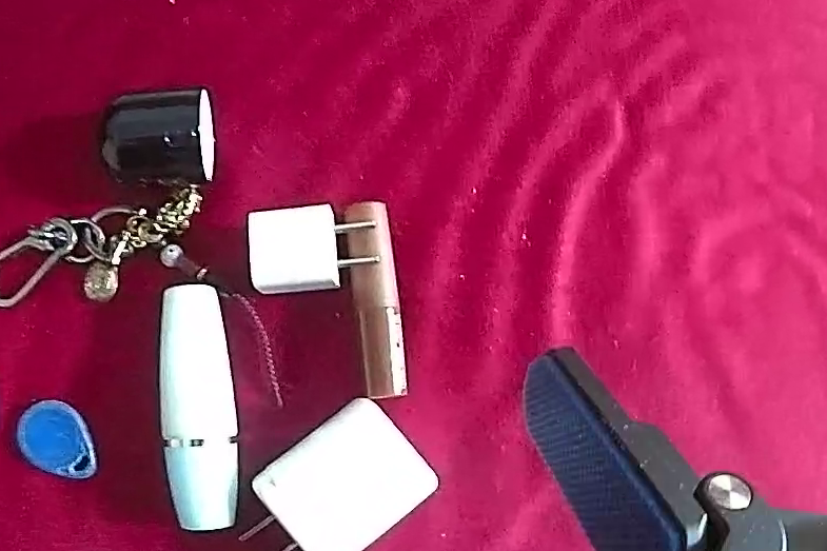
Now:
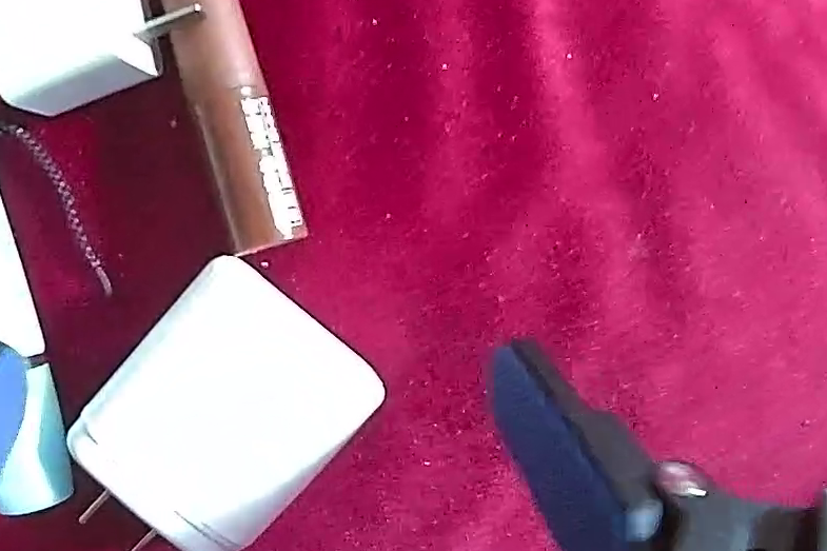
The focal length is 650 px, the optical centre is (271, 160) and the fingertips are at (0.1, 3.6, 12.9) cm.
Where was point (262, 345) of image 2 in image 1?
[378, 450]
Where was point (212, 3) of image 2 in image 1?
[381, 255]
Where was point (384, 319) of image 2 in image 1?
[441, 447]
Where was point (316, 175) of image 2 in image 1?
[417, 361]
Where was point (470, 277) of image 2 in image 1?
[488, 432]
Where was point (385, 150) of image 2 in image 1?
[456, 354]
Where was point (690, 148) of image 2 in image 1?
[631, 379]
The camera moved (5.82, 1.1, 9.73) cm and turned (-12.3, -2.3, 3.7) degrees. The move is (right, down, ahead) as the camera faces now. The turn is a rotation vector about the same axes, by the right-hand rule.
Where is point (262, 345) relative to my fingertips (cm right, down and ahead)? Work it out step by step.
Same point in image 1: (378, 450)
Lens distortion: too large to triangulate
Estimated depth ≈ 12.3 cm
Right of the camera = (x - centre x) × depth / focal length = (262 - 271) × 12.3 / 650 = -0.2 cm
Down from the camera = (y - centre y) × depth / focal length = (345 - 160) × 12.3 / 650 = 3.5 cm
From the fingertips = (right, down, depth) - fingertips = (-0.2, 3.5, 12.3) - (0.1, 3.6, 12.9) = (-0.3, -0.1, -0.6) cm
Between the fingers? yes
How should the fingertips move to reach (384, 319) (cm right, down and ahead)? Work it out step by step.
Same point in image 1: (441, 447)
Lens distortion: too large to triangulate
Estimated depth ≈ 13.5 cm
Right of the camera = (x - centre x) × depth / focal length = (384 - 271) × 13.5 / 650 = 2.3 cm
Down from the camera = (y - centre y) × depth / focal length = (319 - 160) × 13.5 / 650 = 3.3 cm
From the fingertips = (right, down, depth) - fingertips = (2.3, 3.3, 13.5) - (0.1, 3.6, 12.9) = (2.2, -0.3, 0.6) cm
Between the fingers? maybe
